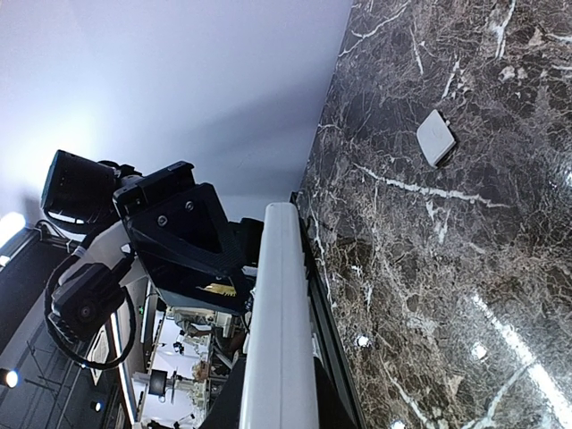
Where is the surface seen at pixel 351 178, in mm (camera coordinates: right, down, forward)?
(105, -53, 426)

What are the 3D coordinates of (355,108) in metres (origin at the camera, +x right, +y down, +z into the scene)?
(0.123, -0.169, 0.454)

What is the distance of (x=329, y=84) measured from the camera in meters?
0.645

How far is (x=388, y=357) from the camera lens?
0.828 feet

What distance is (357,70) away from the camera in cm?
46.4

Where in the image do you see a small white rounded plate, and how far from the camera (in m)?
(435, 137), 0.239 m

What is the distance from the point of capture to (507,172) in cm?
16.2

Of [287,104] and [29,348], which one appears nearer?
[287,104]

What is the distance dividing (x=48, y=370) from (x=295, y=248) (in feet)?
16.691

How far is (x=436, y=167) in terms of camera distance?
0.791ft

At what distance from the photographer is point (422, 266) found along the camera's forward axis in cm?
23.9

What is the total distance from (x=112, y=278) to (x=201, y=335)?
3665 mm

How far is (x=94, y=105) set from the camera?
624 mm

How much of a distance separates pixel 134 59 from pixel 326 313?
660 mm

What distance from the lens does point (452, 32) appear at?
0.737 feet

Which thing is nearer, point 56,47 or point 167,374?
point 56,47

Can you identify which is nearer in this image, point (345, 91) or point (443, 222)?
point (443, 222)

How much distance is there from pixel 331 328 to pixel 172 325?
384.1cm

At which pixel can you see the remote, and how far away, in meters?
(282, 331), 0.074 meters
